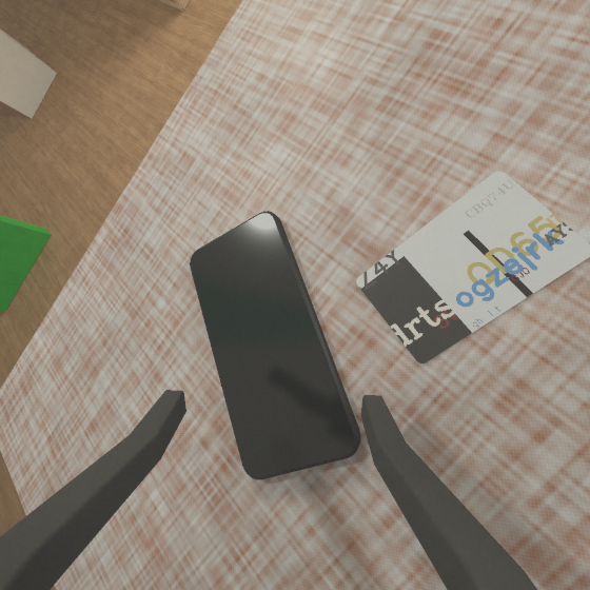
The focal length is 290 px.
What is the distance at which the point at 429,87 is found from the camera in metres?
0.156

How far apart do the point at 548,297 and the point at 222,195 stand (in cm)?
19.0

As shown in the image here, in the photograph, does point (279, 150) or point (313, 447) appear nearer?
point (313, 447)

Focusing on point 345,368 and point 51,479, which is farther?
point 51,479

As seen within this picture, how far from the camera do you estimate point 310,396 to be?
0.493ft

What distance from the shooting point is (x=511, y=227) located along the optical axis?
0.434 feet

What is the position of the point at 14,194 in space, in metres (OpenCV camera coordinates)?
(-1.508, -0.540, 1.548)

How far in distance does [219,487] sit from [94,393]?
128 mm

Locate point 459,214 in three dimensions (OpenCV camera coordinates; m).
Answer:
(0.081, -0.039, 0.141)

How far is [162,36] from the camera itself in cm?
124.2

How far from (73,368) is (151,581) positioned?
0.161 m

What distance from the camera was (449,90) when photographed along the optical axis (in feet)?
0.497

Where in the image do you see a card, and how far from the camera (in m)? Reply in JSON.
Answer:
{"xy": [470, 266], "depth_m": 0.137}

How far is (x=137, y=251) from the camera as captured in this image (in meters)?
0.225

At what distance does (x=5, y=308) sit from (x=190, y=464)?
6.033 ft

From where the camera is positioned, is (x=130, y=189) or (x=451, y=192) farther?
(x=130, y=189)

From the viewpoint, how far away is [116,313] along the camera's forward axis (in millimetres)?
225

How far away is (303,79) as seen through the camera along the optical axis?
18.7cm

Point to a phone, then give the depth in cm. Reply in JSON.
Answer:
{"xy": [271, 352], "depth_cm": 16.2}
